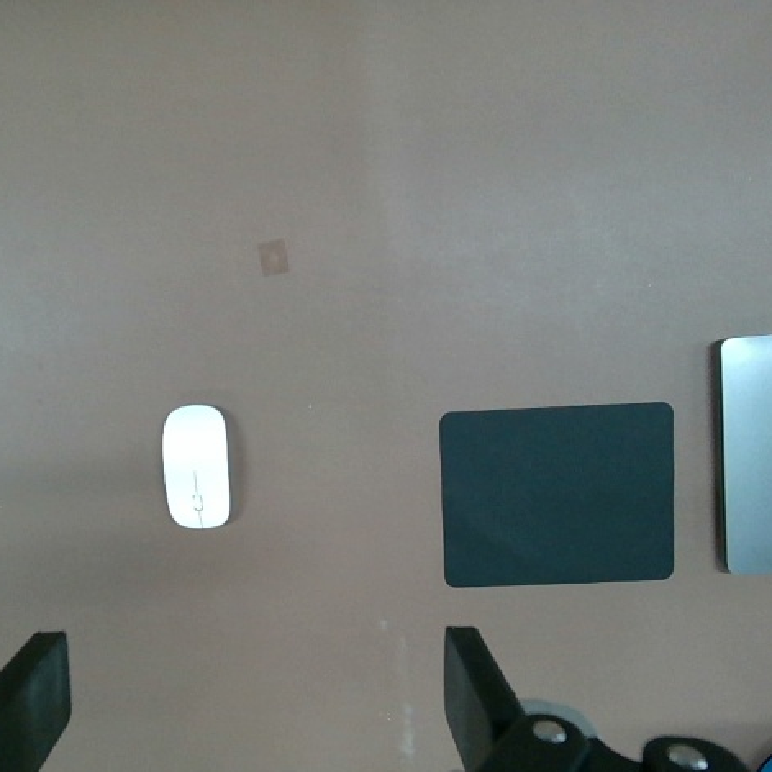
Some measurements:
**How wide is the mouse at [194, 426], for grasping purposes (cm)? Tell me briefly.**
The physical width of the mouse at [194, 426] comes out to 5.8 centimeters.

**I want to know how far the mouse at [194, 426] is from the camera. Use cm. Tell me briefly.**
The mouse at [194, 426] lies at roughly 57.3 centimeters from the camera.

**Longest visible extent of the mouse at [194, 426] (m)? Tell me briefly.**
The actual length of the mouse at [194, 426] is close to 0.112 meters.

